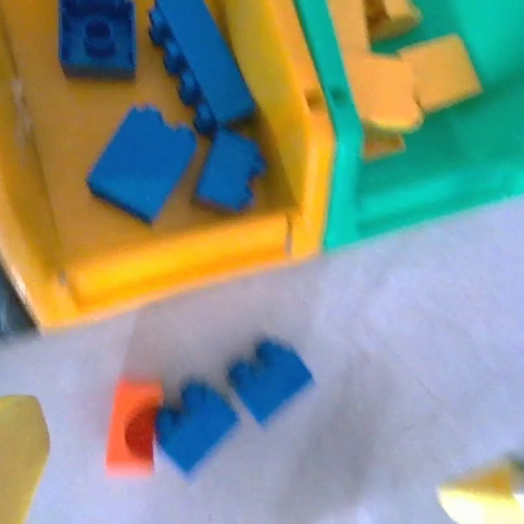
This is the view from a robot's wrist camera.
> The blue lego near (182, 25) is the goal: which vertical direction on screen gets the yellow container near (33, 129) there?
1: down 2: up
2: up
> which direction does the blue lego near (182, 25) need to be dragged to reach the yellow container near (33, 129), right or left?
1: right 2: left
2: left
